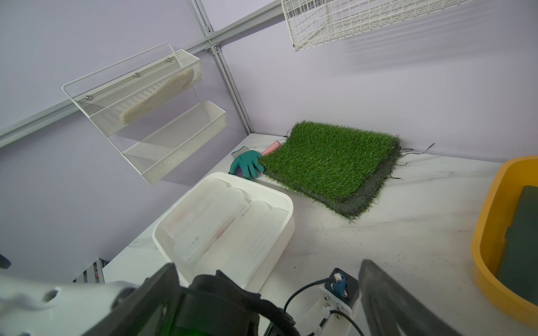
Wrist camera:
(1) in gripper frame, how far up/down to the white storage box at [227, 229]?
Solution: It's 10.5 inches down.
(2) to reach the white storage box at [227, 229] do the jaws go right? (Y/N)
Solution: N
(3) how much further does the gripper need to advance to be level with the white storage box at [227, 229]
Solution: 11.8 inches ahead.
